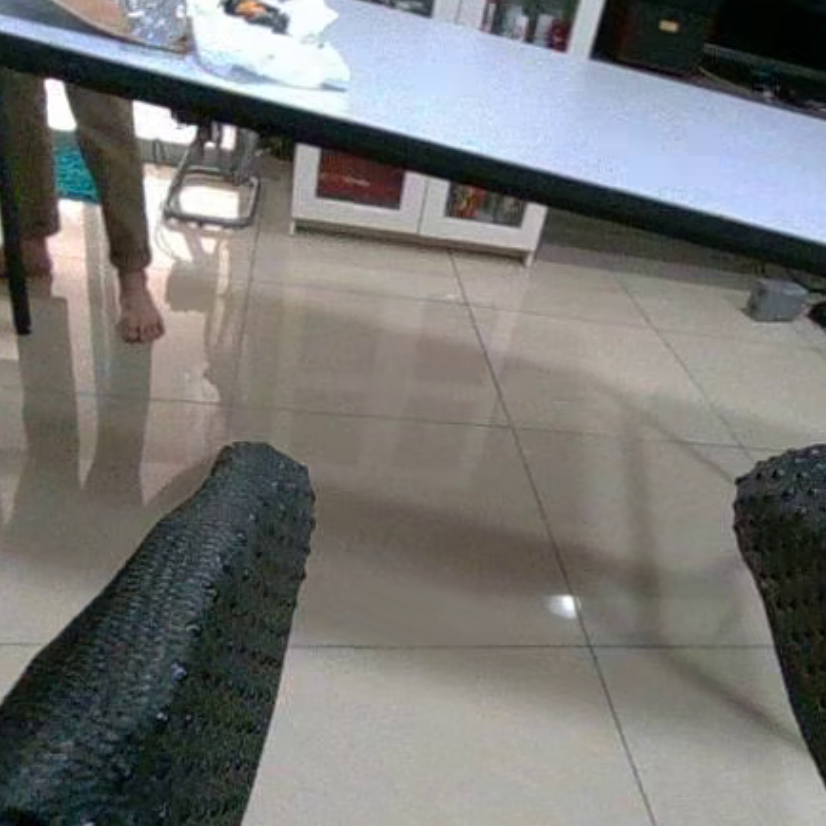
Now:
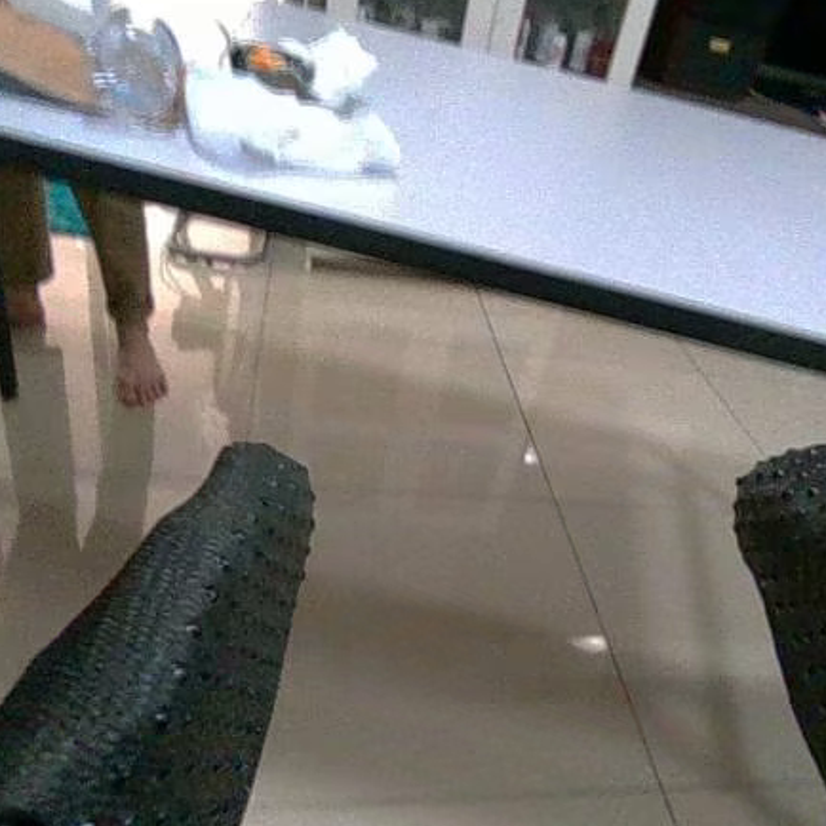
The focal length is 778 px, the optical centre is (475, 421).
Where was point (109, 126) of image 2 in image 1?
[135, 49]
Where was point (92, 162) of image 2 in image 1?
[126, 72]
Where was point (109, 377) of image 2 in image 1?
[112, 318]
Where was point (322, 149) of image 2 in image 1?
[293, 67]
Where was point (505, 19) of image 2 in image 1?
[471, 1]
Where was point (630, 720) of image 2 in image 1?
[568, 596]
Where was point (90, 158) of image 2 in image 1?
[124, 69]
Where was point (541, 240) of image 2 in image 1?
[453, 134]
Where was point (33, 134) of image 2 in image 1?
[83, 51]
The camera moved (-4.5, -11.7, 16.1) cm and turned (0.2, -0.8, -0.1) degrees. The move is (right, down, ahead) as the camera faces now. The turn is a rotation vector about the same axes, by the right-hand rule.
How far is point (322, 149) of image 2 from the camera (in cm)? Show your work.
Match in image 1: (293, 67)
Lens distortion: small
Corrected for the turn = (293, 67) rotated by (-0.2, 0.8, 0.1) degrees = (305, 71)
Disparity in y = 71 - 149 = -78 px
Pixels from centre = 71 - 421 = -350 px
Depth = (focal length * move down - pixels from centre * move ahead) / disparity = (778 * (-11.7) - (-350) * 16.1) / (-78) = (-9102.6 - (-5635)) / (-78) = -3467.6 / (-78) = 44.5 cm
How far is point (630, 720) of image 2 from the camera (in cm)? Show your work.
Match in image 1: (568, 596)
Lens distortion: small
Corrected for the turn = (568, 596) rotated by (-0.2, 0.8, 0.1) degrees = (579, 599)
Disparity in y = 599 - 720 = -121 px
Pixels from centre = 599 - 421 = 178 px
Depth = (focal length * move down - pixels from centre * move ahead) / disparity = (778 * (-11.7) - 178 * 16.1) / (-121) = (-9102.6 - 2865.8) / (-121) = -11968.4 / (-121) = 98.9 cm
